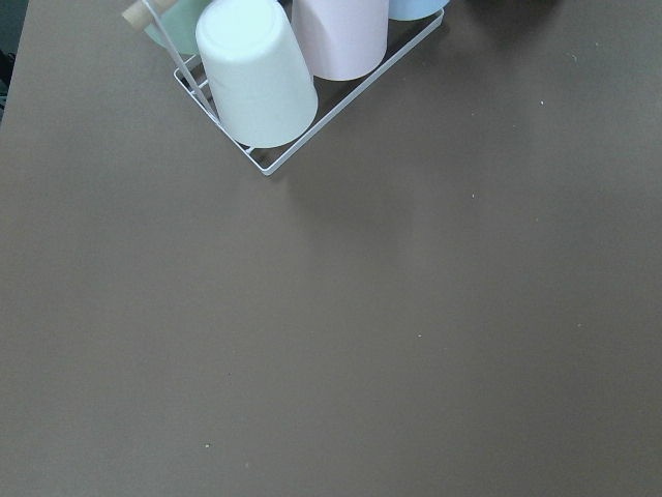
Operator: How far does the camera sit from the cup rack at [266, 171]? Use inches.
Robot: 17.0in
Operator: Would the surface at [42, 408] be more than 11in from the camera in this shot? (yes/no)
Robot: yes
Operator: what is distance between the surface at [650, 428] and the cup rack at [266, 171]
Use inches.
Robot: 15.4in
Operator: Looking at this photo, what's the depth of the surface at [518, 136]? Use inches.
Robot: 17.3in
